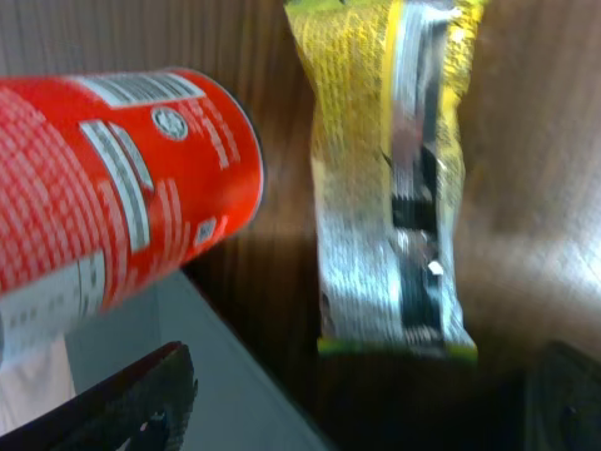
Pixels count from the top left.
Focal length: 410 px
1. how far is the hand from the yellow-green snack packet at the finger tips
roughly 0.08 metres
2. What is the separation between the fingertips and the red can?
Approximately 0.08 metres.
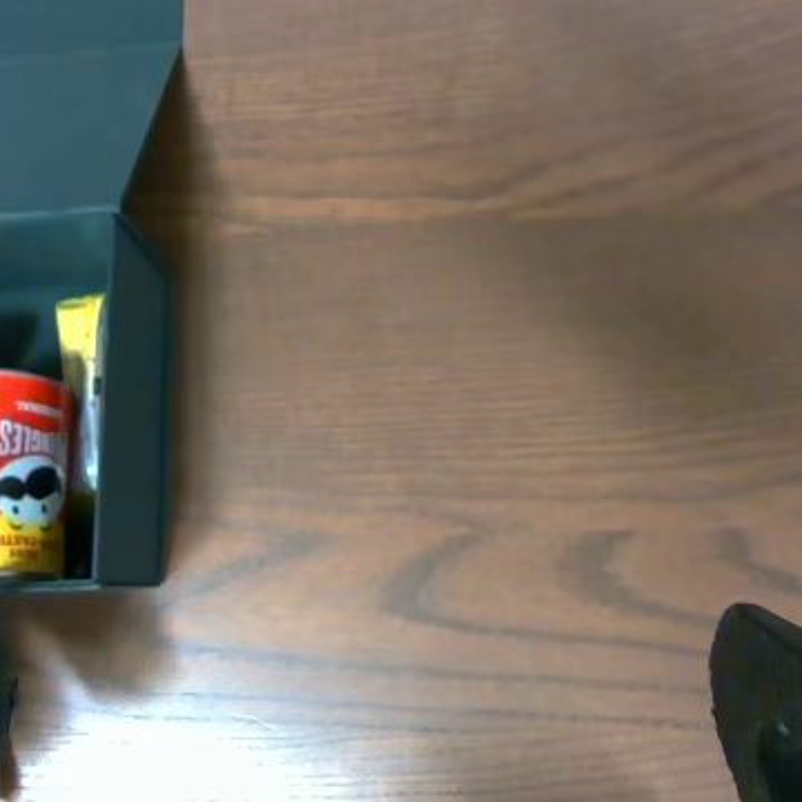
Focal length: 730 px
3. how far is the hand from the can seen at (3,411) at the finger tips
roughly 0.31 metres
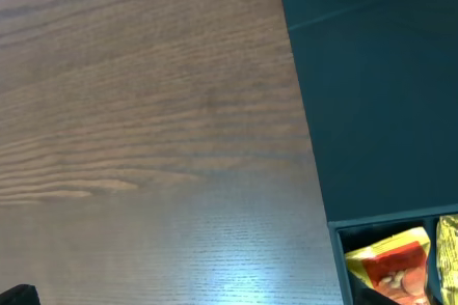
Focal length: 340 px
4. how far is the hand from the lid at the finger tips
roughly 0.25 metres
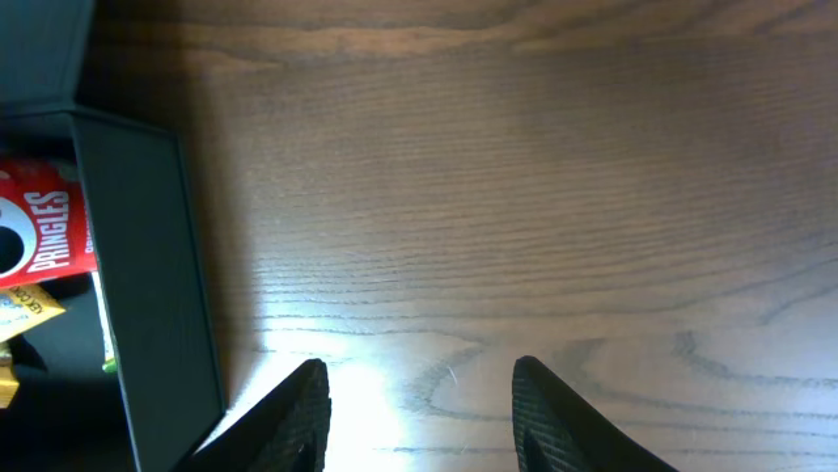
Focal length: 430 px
5. how far is the hand from the red can at the finger tips
roughly 0.21 metres
